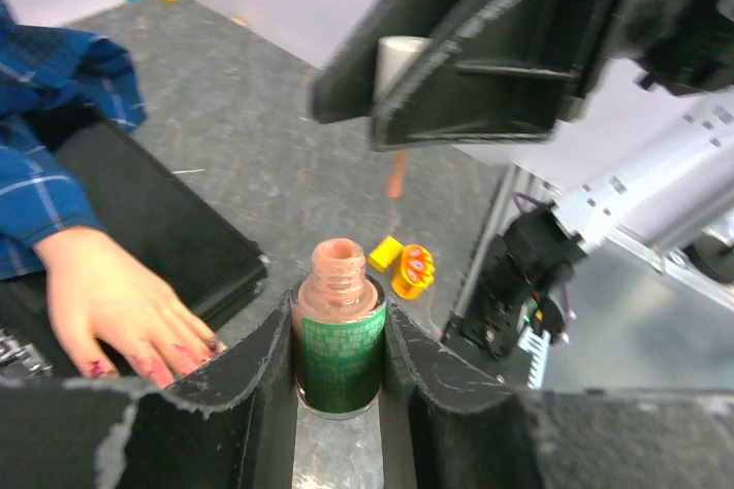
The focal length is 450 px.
<question>Hey, how wide's the small bottle @ (340, 314) (inches)?</question>
<answer>0.8</answer>
<question>Estimate how far from the lens the small bottle @ (340, 314) is. Give it in inches.</question>
<answer>4.0</answer>
<question>how long the small bottle @ (340, 314) in real life
Give it in inches.</question>
<answer>1.8</answer>
